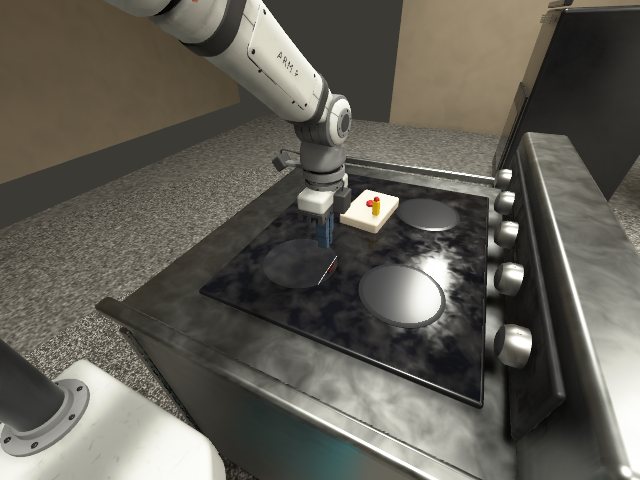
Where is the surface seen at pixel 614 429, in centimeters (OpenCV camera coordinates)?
(25.9, 16.7, 25.2)

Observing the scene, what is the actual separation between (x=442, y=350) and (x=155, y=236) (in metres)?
2.533

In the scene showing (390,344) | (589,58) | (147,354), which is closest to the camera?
(390,344)

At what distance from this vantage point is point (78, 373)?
0.413m

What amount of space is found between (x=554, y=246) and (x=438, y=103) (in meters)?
4.706

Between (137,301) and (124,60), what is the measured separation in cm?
517.7

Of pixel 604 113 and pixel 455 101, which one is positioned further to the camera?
pixel 455 101

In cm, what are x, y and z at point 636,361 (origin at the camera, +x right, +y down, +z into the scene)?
(33.1, 12.7, 29.9)

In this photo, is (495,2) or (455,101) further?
(455,101)

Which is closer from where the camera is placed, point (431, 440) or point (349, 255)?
point (431, 440)

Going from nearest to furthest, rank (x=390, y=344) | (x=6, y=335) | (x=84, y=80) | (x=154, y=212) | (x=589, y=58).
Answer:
(x=390, y=344) < (x=6, y=335) < (x=589, y=58) < (x=154, y=212) < (x=84, y=80)

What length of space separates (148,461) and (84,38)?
17.495ft

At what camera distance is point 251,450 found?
0.817 meters

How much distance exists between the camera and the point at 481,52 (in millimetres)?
3856

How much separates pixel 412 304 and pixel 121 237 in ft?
8.692

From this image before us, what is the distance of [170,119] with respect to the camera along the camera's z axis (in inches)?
201.37

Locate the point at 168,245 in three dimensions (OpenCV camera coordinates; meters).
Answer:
(-1.239, 0.045, 2.337)

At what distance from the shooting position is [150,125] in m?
4.815

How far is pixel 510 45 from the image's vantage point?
3.695m

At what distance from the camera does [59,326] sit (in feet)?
5.667

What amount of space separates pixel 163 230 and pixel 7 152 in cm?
262.8

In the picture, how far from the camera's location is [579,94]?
83.29 inches

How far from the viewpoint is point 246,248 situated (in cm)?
76.3
